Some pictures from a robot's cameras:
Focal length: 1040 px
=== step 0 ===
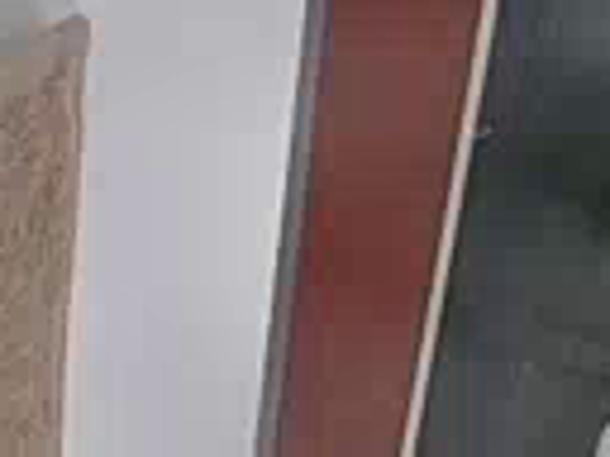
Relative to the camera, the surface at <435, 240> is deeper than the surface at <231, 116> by 2.71 m.
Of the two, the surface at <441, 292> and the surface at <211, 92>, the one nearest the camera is the surface at <211, 92>.
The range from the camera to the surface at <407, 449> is 3.41 m.
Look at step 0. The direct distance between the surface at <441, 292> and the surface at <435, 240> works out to 0.23 m.
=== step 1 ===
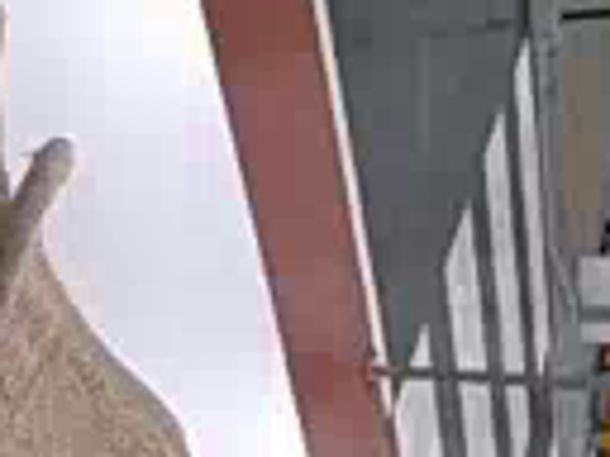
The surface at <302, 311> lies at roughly 3.00 m from the camera.
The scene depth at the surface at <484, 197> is 5.55 m.
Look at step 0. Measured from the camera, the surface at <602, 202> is 4.77 m away.
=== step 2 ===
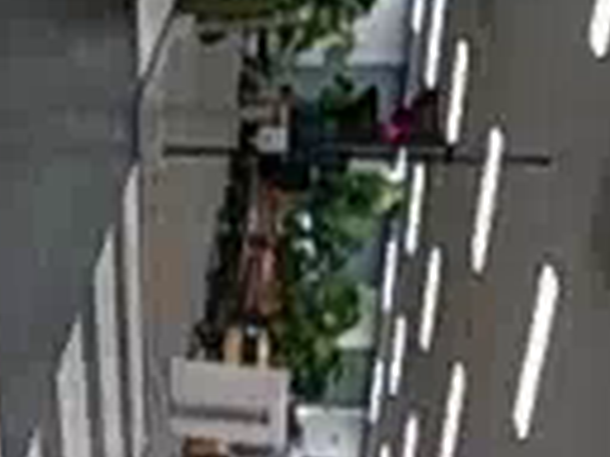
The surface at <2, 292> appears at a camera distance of 3.70 m.
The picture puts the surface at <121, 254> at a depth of 6.46 m.
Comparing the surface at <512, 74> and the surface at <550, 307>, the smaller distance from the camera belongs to the surface at <550, 307>.
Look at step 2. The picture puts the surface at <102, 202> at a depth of 5.74 m.
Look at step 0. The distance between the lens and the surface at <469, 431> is 3.96 m.
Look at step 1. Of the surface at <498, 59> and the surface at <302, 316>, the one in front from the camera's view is the surface at <302, 316>.
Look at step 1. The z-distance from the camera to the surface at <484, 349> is 5.61 m.
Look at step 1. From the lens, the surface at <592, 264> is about 8.20 m away.
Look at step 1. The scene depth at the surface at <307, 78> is 3.05 m.
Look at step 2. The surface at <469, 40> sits 11.13 m from the camera.
